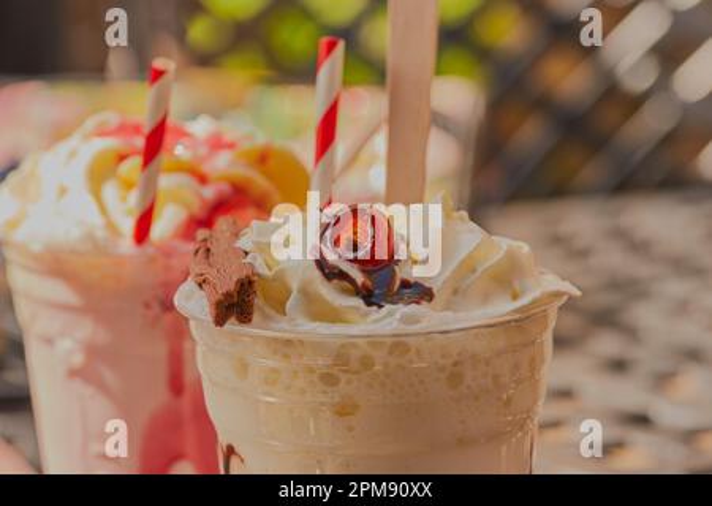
the cup rim near (371, 331) distance from lens: 45 centimetres
dist the chocolate decoration piece near (223, 274) to the red and white striped straw near (152, 144): 12 centimetres
the cup rim near (371, 331) actual length: 10 centimetres
required jaw opening for the dessert drink near (372, 351): 9 centimetres
proximity winner the red and white striped straw near (152, 144) vs the chocolate decoration piece near (223, 274): the chocolate decoration piece
camera range to the whipped cream swirl near (456, 286): 48 centimetres
